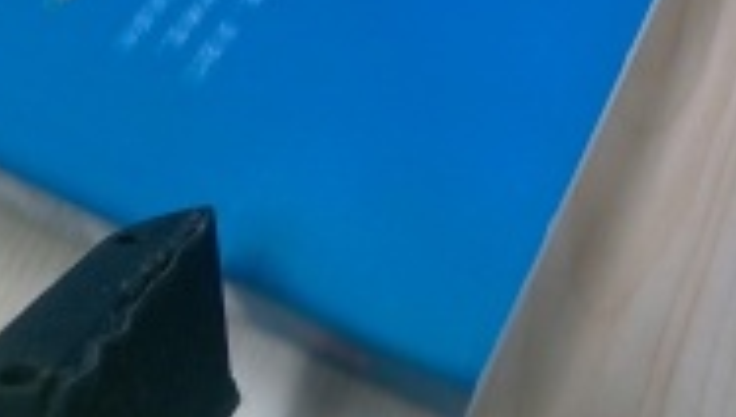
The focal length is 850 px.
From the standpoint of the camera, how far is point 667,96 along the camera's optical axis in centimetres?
15.4

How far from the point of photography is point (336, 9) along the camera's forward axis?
0.121 metres

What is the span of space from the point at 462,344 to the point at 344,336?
15 mm

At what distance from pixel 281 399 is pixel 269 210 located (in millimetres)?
34

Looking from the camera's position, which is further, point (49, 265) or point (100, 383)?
point (49, 265)

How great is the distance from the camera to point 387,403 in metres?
0.129

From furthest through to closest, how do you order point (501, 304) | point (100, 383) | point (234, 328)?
1. point (234, 328)
2. point (501, 304)
3. point (100, 383)

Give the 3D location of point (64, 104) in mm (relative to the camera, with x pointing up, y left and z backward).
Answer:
(14, 40, -118)

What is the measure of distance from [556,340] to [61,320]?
0.083 m

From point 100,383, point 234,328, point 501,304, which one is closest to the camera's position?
point 100,383

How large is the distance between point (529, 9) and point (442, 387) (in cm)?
5.4

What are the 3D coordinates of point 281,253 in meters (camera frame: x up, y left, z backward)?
(-0.006, 0.010, -0.109)

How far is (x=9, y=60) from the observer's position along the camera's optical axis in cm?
12.1

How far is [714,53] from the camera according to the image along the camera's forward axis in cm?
15.9

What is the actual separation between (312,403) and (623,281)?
2.11 inches

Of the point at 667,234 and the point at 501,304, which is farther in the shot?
the point at 667,234

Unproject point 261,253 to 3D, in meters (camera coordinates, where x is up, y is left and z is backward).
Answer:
(-0.006, 0.013, -0.109)

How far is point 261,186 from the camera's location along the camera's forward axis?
11.2 centimetres

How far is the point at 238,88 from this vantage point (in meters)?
0.117

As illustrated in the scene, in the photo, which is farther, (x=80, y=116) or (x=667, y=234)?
(x=667, y=234)

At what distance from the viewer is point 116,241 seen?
85 millimetres

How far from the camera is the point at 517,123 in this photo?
0.113 m
